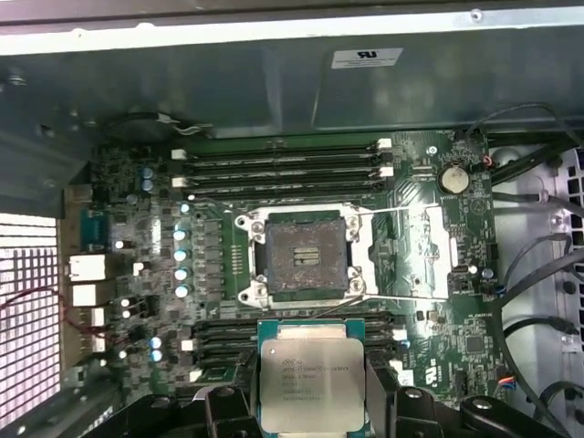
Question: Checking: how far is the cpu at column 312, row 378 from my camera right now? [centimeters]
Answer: 14.9

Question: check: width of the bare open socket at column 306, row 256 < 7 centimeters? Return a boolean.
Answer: false

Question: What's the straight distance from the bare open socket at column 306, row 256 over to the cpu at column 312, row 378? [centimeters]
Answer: 12.5

